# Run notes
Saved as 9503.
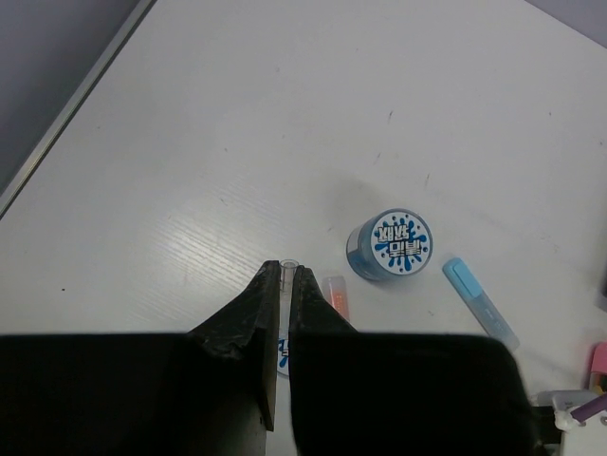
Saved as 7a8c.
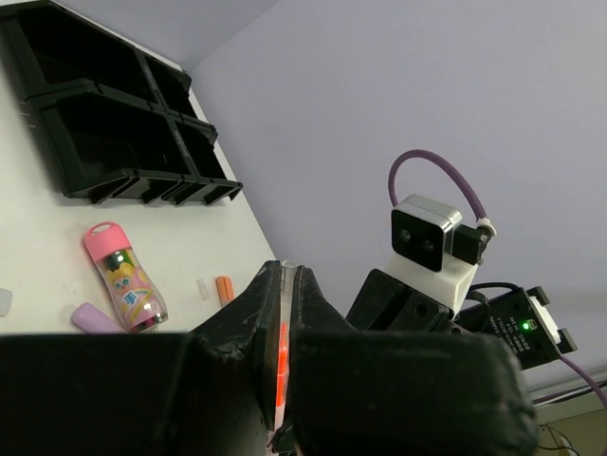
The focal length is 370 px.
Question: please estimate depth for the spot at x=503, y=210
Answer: 28.9 inches.

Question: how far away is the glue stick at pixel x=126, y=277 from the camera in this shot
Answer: 15.9 inches.

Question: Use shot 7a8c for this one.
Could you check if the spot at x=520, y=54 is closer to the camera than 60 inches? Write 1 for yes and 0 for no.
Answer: 1

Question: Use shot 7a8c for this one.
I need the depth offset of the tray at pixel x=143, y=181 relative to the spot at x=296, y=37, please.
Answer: -14.7 inches.

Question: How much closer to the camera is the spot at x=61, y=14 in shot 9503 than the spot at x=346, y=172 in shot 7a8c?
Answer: 18.5 inches.

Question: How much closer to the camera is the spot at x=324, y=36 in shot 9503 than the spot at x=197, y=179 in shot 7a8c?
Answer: 4.1 inches.

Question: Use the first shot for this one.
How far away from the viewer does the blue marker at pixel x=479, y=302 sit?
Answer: 15.9 inches.

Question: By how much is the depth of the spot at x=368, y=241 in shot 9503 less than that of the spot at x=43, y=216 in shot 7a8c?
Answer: 2.1 inches.

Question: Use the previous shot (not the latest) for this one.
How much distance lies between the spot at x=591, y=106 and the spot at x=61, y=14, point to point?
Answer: 25.4 inches.

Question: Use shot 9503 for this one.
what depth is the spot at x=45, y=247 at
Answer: 13.8 inches.

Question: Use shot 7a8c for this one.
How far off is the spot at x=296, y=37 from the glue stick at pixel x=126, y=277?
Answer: 26.5 inches.

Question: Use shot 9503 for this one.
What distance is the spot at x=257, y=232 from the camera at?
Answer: 15.3 inches.

